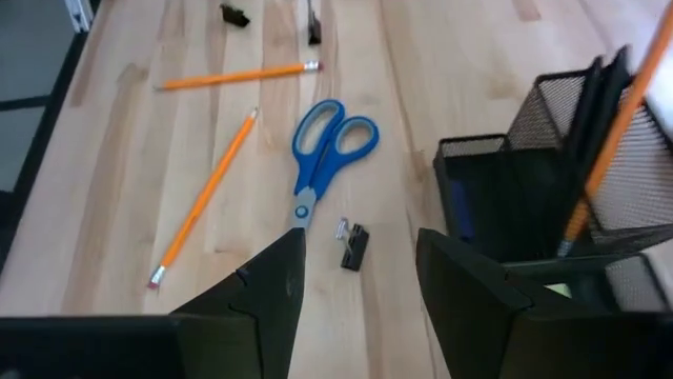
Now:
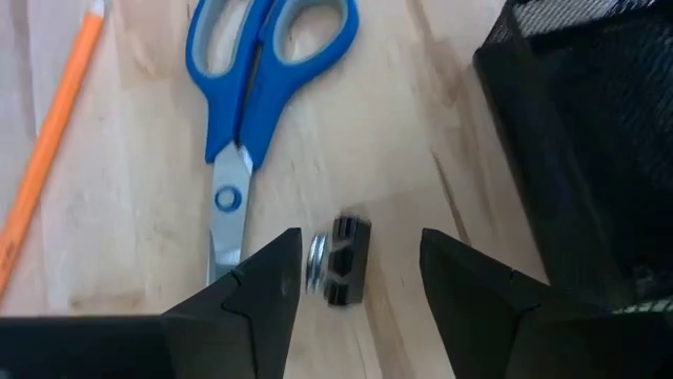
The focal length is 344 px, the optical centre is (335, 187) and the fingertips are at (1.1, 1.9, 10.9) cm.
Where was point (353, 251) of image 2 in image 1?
[357, 240]
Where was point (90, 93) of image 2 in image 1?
[241, 153]
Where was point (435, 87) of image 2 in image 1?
[412, 174]
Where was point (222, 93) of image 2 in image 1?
[307, 162]
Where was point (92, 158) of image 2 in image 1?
[237, 183]
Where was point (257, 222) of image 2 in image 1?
[314, 225]
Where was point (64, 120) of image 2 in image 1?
[227, 164]
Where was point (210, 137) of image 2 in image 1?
[298, 182]
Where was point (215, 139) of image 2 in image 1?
[300, 184]
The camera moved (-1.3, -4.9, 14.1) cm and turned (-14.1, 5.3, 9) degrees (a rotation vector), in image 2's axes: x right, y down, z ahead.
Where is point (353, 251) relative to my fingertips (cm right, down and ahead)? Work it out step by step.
In image 1: (357, 240)
Lens distortion: small
Without the rotation = (357, 240) rotated by (14.1, -5.3, -9) degrees = (326, 154)
Shift in y = 154 - 251 = -97 px
Pixels from centre = 154 - 187 = -33 px
Depth = (focal length * move down - pixels from centre * move ahead) / shift = (344 * (-4.9) - (-33) * 14.1) / (-97) = (-1685.6 - (-465.3)) / (-97) = -1220.3 / (-97) = 12.6 cm
Right of the camera = (x - centre x) * depth / focal length = (353 - 335) * 12.6 / 344 = 0.7 cm
Down from the camera = (y - centre y) * depth / focal length = (251 - 187) * 12.6 / 344 = 2.3 cm
From the fingertips = (right, down, depth) - fingertips = (0.7, 2.3, 12.6) - (1.1, 1.9, 10.9) = (-0.4, 0.4, 1.7) cm
Would closing now pinch that exact spot? maybe
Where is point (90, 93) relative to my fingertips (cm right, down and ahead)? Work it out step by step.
In image 1: (241, 153)
Lens distortion: small
Without the rotation = (241, 153) rotated by (14.1, -5.3, -9) degrees = (188, 81)
Shift in x = 188 - 90 = 98 px
Pixels from centre = 188 - 335 = -147 px
Depth = (focal length * move right - pixels from centre * move ahead) / shift = (344 * (-1.3) - (-147) * 14.1) / 98 = (-447.2 - (-2072.7)) / 98 = 1625.5 / 98 = 16.6 cm
Right of the camera: about -12.0 cm
Down from the camera: about -4.6 cm
From the fingertips = (right, down, depth) - fingertips = (-12.0, -4.6, 16.6) - (1.1, 1.9, 10.9) = (-13.1, -6.5, 5.7) cm
Would closing now pinch that exact spot? no
